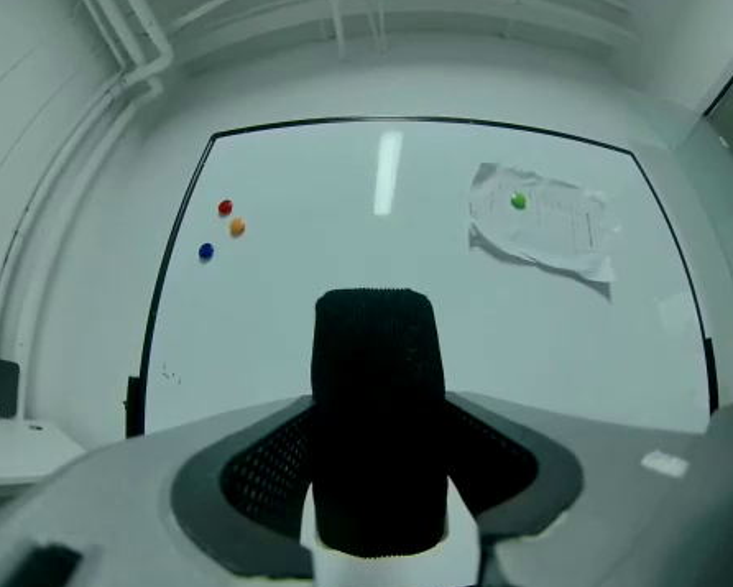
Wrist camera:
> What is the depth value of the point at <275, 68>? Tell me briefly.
Estimated at 129.4 cm.
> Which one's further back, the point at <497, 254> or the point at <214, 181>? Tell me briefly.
That's the point at <214, 181>.
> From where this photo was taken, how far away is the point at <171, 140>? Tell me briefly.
Its depth is about 113.8 cm.
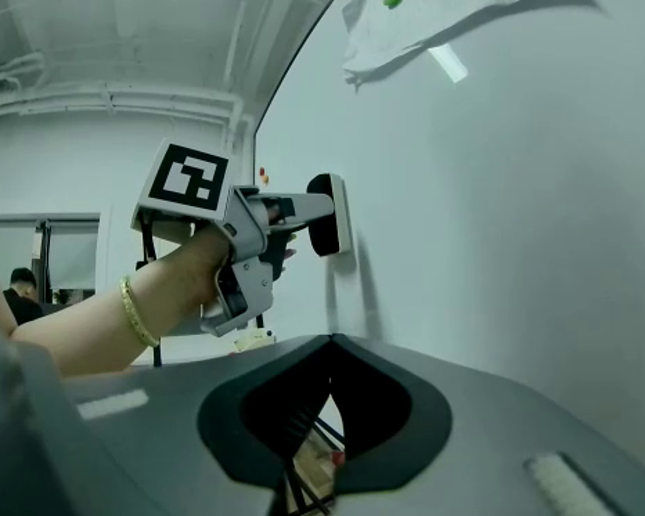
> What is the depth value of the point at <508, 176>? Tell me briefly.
Estimated at 11.4 cm.
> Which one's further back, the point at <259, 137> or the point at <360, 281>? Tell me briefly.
That's the point at <259, 137>.
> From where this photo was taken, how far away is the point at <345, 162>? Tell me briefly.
Its depth is about 27.7 cm.
